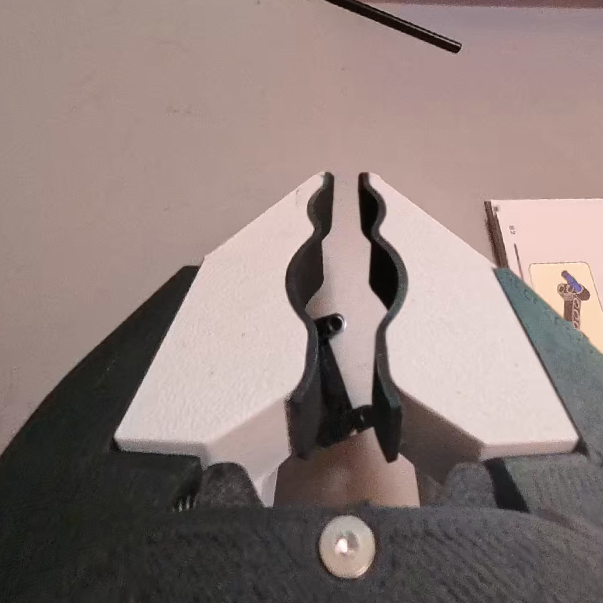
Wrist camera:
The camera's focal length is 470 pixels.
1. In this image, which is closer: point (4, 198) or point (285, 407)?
It's point (285, 407).
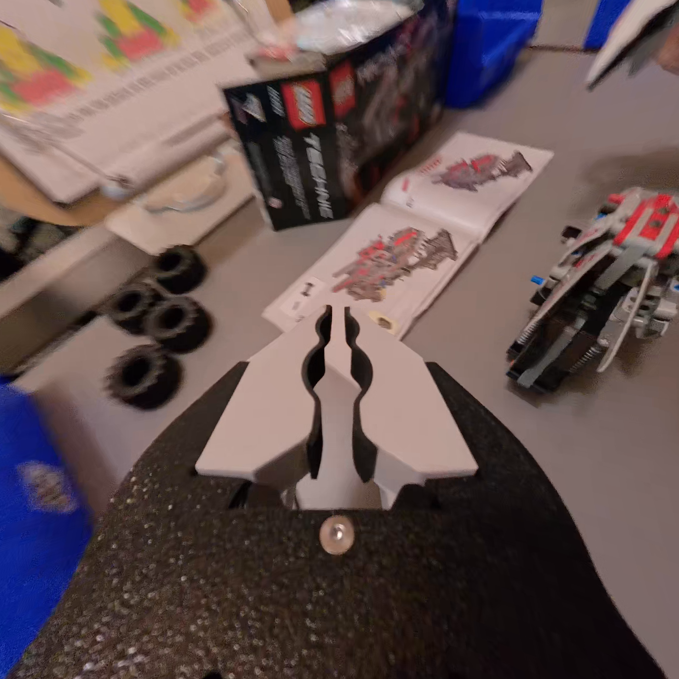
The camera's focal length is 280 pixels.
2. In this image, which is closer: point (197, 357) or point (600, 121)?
It's point (197, 357).
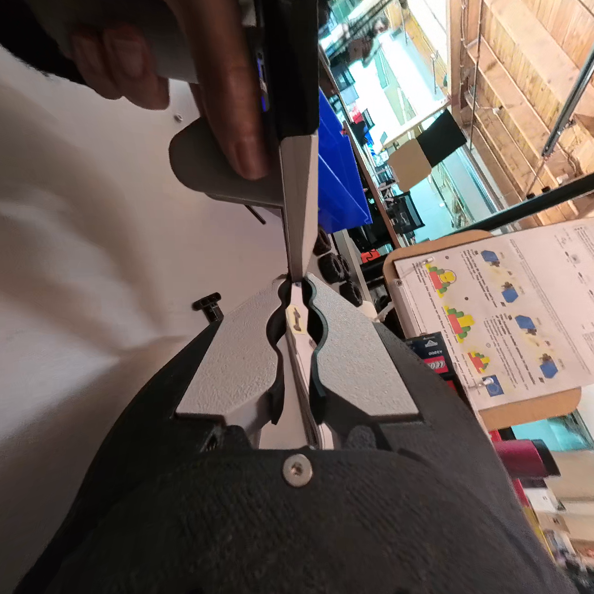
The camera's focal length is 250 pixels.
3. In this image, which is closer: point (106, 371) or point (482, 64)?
It's point (106, 371).
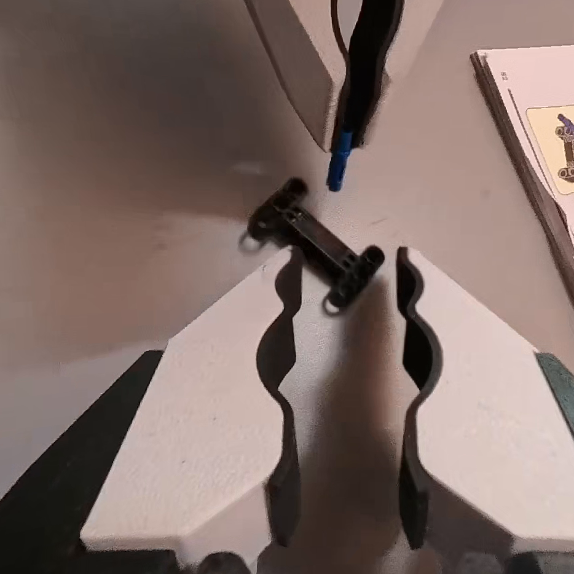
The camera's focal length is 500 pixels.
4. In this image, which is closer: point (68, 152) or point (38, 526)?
It's point (38, 526).
